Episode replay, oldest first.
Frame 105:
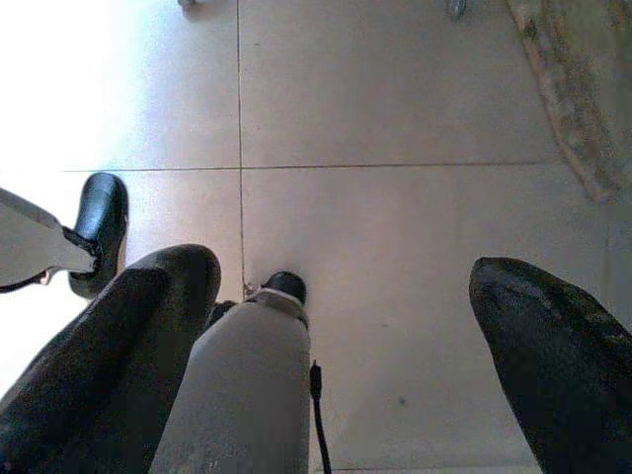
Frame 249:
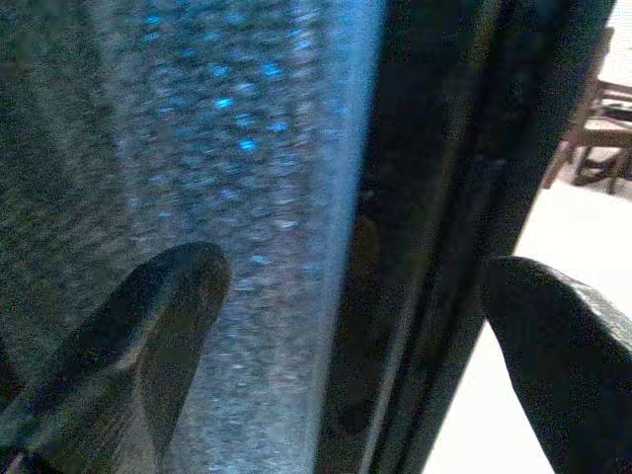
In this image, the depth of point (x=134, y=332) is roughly 60 millimeters.
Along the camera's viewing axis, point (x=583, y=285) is 74 millimeters out.
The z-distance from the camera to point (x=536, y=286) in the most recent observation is 80 millimeters.
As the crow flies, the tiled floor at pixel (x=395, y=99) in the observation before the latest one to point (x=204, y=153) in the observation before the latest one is 310 millimeters.
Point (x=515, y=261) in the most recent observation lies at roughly 90 millimeters from the camera.
